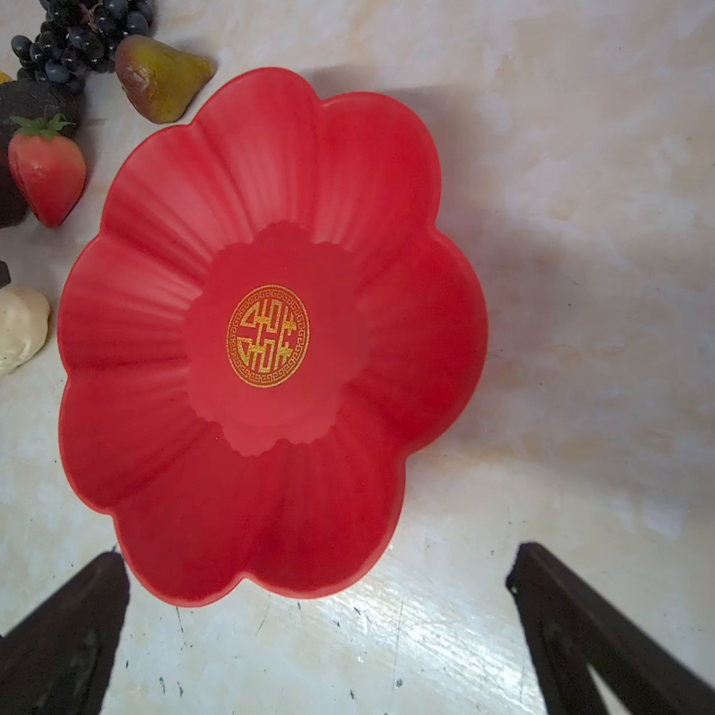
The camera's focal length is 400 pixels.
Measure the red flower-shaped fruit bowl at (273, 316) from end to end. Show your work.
True size ~ 24.3 cm
Opposite edges: (151, 592), (381, 95)
Apparent size = sqrt((381 - 151)**2 + (592 - 95)**2) = 548 px
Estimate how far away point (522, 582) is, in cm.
17.4
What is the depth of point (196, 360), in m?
0.271
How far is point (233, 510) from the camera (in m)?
0.213
